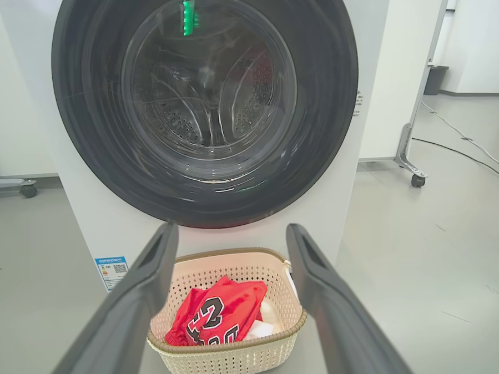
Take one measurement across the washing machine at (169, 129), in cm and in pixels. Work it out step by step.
Actual size ≈ 60.1 cm
Edge pixels: (44, 129), (363, 129)
Size in pixels = 363 - 44 = 319 px
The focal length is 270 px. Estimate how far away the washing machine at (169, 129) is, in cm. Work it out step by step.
Distance from the camera = focal length × actual size / size in pixels = 270 × 60.1 / 319 = 50.9 cm
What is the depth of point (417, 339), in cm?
59.7
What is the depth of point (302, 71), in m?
0.45
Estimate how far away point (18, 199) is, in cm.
100.5
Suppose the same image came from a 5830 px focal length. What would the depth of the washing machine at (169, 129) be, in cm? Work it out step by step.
Distance from the camera = focal length × actual size / size in pixels = 5830 × 60.1 / 319 = 1098.4 cm
